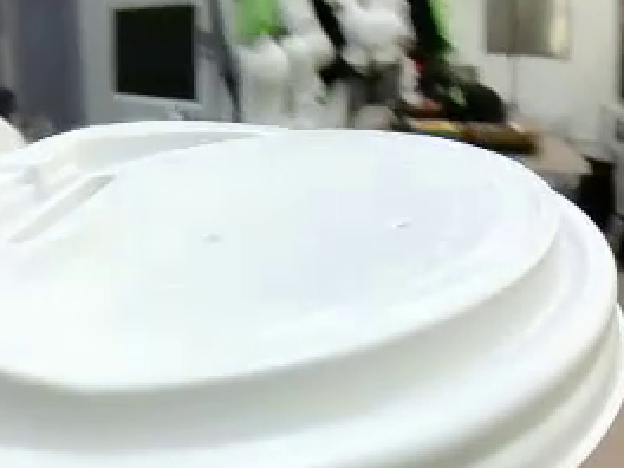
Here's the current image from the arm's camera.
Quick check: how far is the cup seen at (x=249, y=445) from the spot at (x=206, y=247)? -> Approx. 2.8 cm.
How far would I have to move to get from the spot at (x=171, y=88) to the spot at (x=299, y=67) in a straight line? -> Approx. 273.4 cm.
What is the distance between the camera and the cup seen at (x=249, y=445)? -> Approx. 6.2 cm.
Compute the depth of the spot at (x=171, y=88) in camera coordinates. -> Approx. 300.7 cm.
